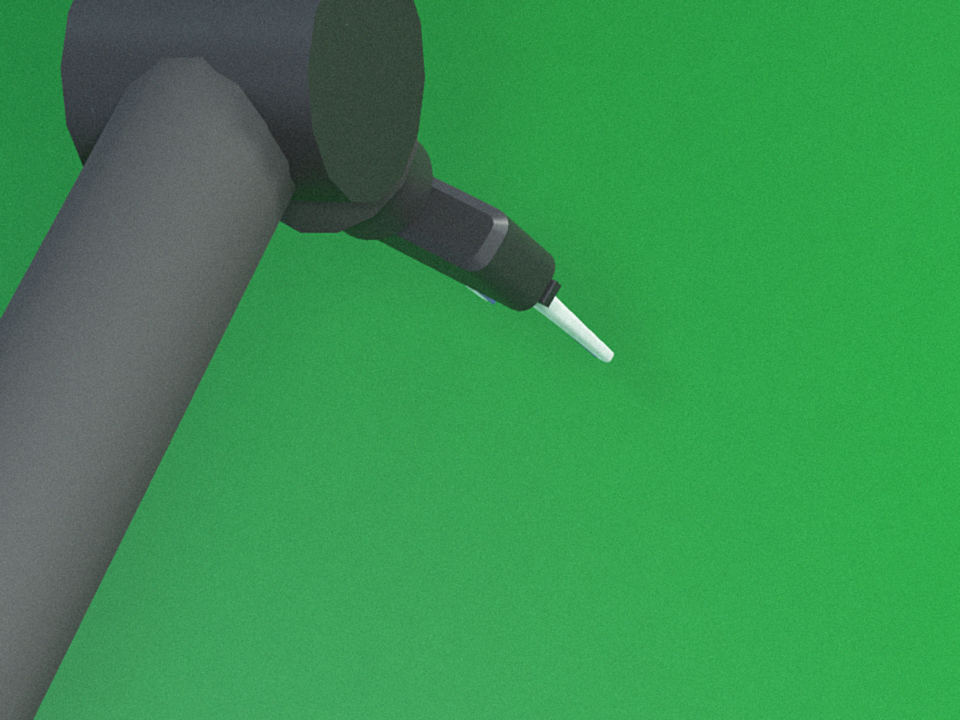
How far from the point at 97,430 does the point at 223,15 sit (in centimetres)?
16.8

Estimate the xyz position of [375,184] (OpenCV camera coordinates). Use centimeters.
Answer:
(-3.6, -6.0, 128.4)

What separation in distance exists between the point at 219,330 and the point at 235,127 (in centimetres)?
7.0

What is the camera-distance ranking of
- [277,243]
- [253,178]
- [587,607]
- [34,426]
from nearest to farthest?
[34,426] < [253,178] < [587,607] < [277,243]

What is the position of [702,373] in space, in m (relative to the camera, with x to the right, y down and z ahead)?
(0.107, 0.007, 1.817)

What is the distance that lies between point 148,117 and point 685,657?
565 mm

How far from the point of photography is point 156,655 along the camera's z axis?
182.0 centimetres

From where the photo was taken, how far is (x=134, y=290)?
3.905 feet

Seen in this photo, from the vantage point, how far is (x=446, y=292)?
1903 millimetres

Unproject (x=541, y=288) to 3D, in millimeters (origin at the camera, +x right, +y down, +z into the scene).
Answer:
(23, -27, 1403)

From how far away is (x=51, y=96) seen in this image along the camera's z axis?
208.7 centimetres

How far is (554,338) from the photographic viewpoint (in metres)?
1.86

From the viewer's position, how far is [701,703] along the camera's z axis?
1701mm

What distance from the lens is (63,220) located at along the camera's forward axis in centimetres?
122.0

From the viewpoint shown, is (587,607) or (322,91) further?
(587,607)

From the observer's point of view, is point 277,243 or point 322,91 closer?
point 322,91

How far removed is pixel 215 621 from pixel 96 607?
0.07m

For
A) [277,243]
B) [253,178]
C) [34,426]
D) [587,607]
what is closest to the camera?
[34,426]

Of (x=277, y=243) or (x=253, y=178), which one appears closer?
(x=253, y=178)

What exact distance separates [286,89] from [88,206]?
3.08 inches

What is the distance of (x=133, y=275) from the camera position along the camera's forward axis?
1193mm

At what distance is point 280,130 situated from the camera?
124.5 centimetres

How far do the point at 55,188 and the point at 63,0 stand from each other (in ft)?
0.47
